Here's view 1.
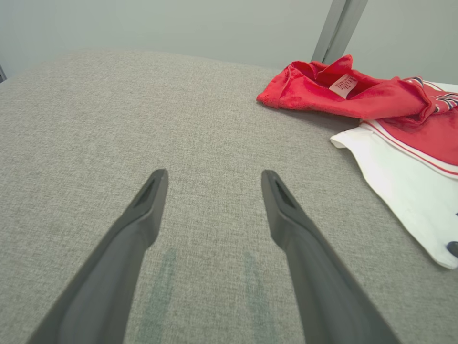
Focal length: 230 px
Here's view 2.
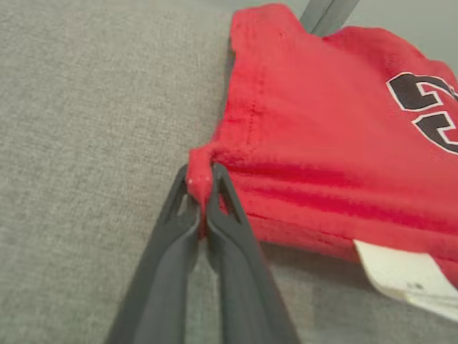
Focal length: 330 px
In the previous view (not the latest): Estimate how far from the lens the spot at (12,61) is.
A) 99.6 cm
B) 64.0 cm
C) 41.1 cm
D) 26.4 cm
B) 64.0 cm
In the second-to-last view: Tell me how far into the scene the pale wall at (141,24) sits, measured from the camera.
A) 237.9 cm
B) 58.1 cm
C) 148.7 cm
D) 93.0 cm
B) 58.1 cm
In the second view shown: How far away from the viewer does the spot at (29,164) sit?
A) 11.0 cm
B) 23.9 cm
A) 11.0 cm
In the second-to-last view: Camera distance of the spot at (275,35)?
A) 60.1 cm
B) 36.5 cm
A) 60.1 cm
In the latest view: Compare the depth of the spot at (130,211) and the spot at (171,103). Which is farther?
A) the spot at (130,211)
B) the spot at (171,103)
B) the spot at (171,103)
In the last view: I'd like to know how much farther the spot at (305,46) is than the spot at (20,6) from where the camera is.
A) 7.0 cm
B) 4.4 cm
A) 7.0 cm
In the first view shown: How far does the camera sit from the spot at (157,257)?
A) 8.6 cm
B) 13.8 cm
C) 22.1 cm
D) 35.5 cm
B) 13.8 cm
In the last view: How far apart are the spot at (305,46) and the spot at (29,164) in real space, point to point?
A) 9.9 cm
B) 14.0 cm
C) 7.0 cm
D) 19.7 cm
D) 19.7 cm
